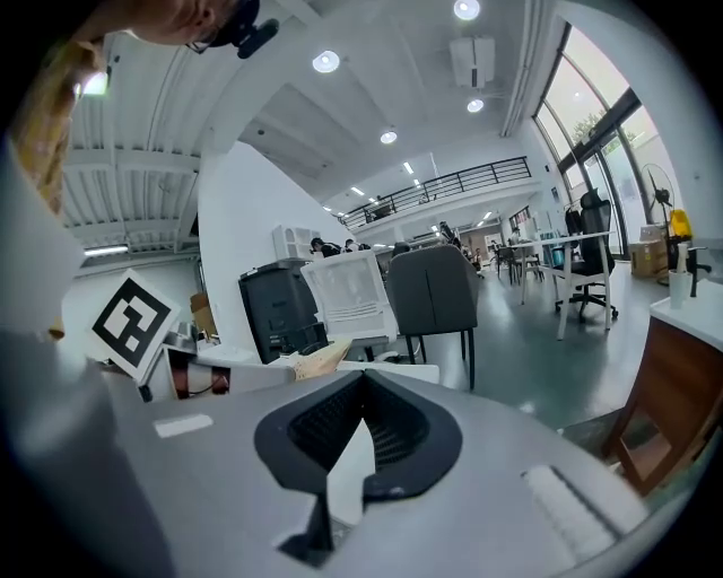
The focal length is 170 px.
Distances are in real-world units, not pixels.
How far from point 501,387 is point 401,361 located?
0.71 m

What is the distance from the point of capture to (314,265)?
89.0 cm

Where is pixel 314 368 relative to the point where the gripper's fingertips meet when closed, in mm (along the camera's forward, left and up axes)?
(74, 48, -42)

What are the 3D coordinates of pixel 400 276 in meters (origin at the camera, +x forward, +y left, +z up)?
(0.726, -0.165, 0.045)

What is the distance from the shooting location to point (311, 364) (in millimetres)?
184

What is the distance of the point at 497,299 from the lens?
6.662 feet

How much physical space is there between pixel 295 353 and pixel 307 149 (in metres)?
6.27

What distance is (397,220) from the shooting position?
5.30 meters

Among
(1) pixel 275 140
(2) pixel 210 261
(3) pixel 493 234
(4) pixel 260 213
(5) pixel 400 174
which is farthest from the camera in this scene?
(5) pixel 400 174

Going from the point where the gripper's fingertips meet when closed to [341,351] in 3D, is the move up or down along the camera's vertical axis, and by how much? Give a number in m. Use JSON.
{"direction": "down", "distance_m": 0.034}

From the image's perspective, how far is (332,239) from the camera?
13.374ft

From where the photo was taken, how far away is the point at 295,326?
1.23 m

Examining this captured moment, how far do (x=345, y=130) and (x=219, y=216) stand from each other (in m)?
4.95

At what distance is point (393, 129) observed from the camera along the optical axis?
12.864 feet

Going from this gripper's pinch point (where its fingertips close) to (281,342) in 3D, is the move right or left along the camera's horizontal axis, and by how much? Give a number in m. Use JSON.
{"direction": "left", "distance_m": 0.624}

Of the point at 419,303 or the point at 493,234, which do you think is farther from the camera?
the point at 493,234

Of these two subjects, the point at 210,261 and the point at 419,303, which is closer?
the point at 419,303

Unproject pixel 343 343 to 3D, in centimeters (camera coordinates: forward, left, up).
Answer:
(22.9, 2.6, -8.0)

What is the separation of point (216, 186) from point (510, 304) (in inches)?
135.39

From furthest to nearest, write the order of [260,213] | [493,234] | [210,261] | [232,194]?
[493,234], [260,213], [232,194], [210,261]

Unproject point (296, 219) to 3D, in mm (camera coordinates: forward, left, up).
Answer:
(3084, 1292, 1310)

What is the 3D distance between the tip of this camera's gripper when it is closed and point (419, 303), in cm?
67.8

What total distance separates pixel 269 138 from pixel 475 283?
6.07 m

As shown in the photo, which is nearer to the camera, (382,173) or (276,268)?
(276,268)

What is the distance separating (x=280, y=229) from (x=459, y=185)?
5081mm

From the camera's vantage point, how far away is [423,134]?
395.7 cm

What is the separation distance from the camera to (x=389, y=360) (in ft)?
4.11
